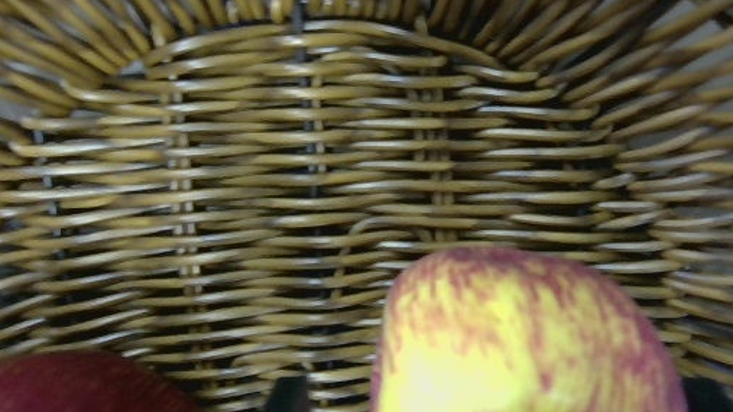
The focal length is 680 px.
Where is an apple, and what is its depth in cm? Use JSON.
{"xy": [529, 409], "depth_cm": 11.3}
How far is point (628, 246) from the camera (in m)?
0.180
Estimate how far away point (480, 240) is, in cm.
18.0
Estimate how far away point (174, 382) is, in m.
0.182
